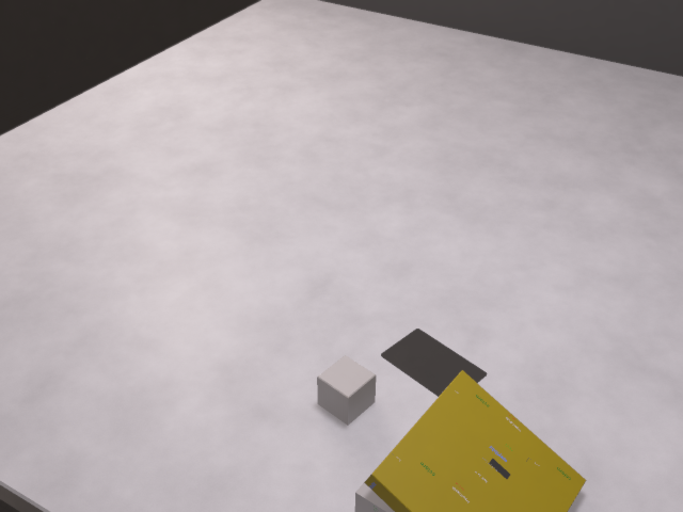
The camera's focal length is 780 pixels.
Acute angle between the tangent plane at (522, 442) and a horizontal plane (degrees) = 23
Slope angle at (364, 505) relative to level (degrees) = 89
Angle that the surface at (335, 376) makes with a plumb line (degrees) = 90
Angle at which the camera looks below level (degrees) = 37
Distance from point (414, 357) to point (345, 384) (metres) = 0.10
